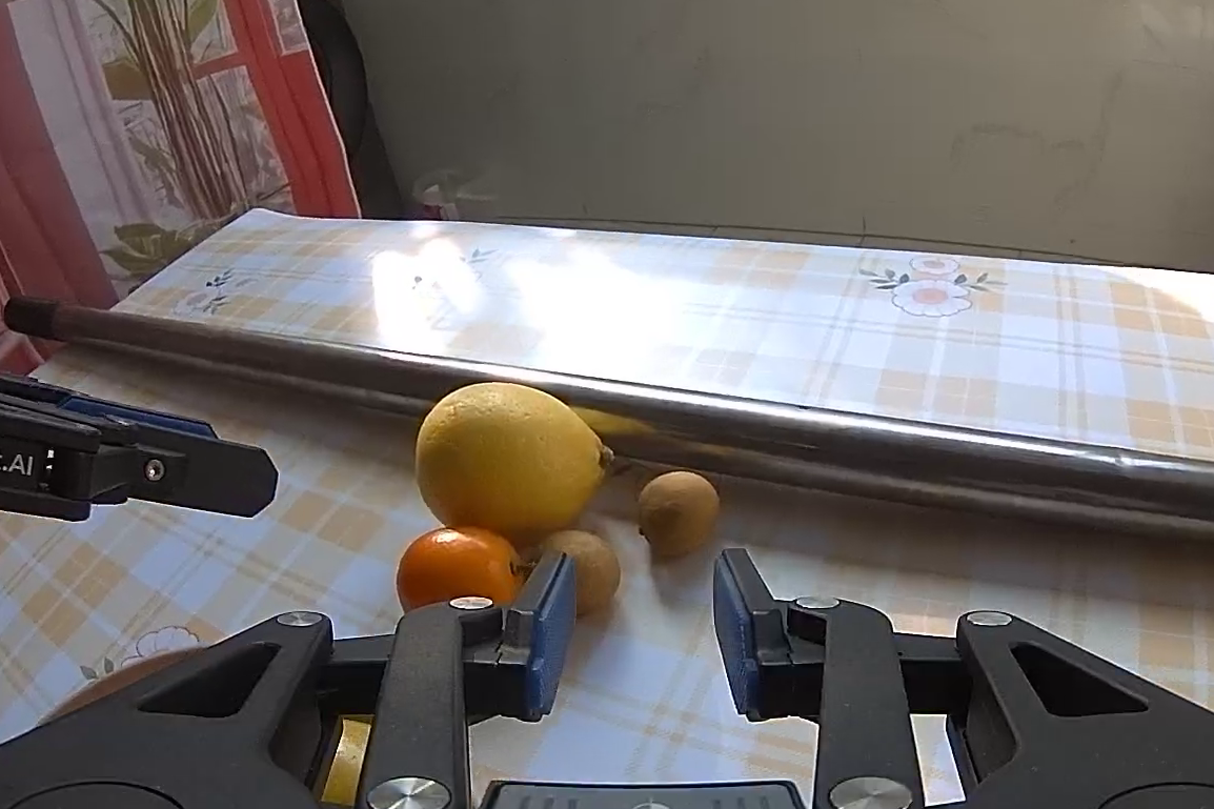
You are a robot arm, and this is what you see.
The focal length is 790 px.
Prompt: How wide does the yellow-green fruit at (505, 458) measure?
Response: roughly 0.061 metres

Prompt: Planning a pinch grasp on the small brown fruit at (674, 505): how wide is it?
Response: roughly 0.025 metres

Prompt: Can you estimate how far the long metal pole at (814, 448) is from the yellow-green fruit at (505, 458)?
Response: roughly 0.100 metres

